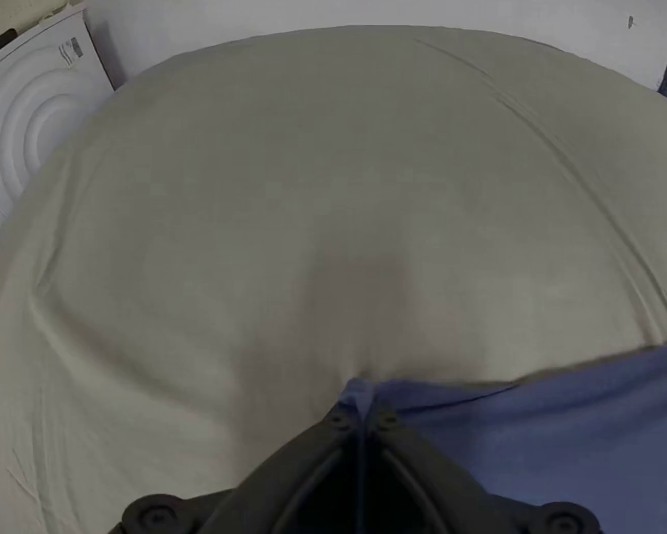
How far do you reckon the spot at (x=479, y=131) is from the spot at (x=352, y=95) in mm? ~129 mm
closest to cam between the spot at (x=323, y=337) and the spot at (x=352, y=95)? The spot at (x=323, y=337)
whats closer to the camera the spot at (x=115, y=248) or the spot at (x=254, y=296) The spot at (x=254, y=296)
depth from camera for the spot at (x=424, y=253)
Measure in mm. ~142 mm
